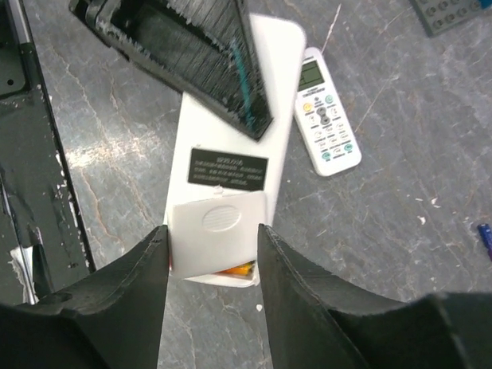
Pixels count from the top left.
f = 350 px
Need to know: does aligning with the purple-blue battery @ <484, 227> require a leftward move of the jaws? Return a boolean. false
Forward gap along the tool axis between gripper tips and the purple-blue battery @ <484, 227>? about 12.6 cm
